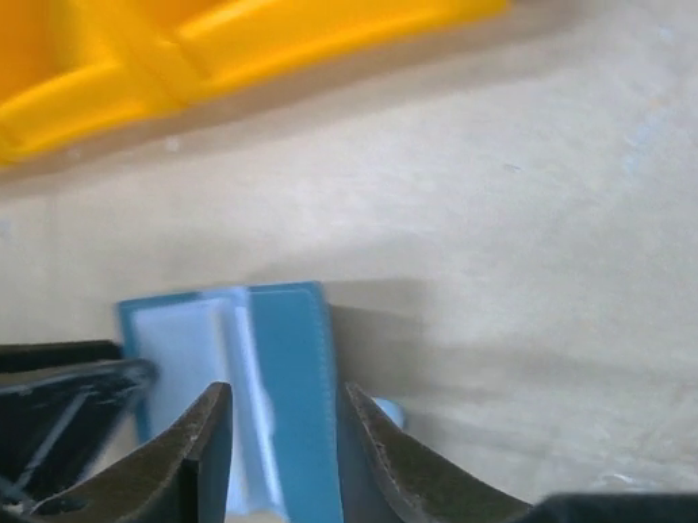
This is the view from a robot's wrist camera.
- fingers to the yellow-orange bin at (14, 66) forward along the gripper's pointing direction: 19.5 centimeters.
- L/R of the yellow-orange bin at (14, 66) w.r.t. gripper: Left.
